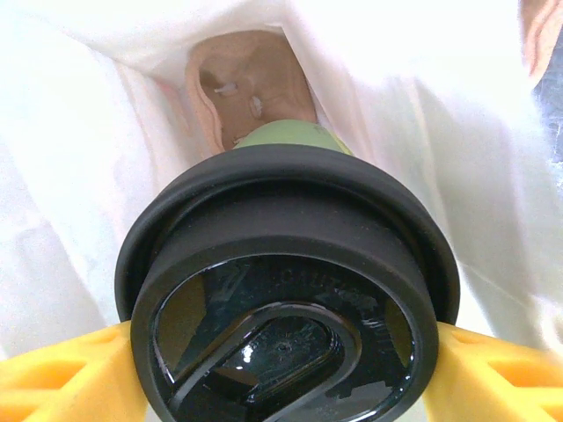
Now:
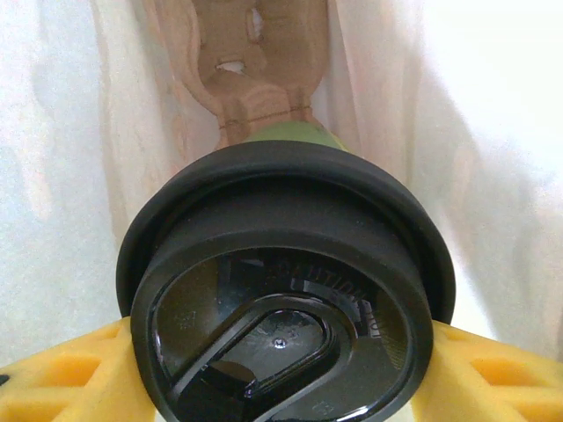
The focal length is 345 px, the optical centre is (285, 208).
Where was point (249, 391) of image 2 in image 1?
moved
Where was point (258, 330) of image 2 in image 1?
moved
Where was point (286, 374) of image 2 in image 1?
moved
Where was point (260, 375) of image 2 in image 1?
moved
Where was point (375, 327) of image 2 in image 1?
moved
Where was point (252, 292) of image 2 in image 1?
moved
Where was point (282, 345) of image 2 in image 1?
moved
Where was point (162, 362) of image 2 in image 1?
on the gripper
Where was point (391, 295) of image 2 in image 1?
on the gripper
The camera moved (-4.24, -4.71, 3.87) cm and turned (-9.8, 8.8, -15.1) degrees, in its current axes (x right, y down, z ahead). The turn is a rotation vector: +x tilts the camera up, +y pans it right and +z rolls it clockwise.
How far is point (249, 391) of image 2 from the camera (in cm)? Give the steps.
Same point in image 1: it moved, so can't triangulate
Depth ≈ 8.8 cm
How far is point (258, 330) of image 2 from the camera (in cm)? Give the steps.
Same point in image 1: it moved, so can't triangulate
Depth ≈ 8.0 cm
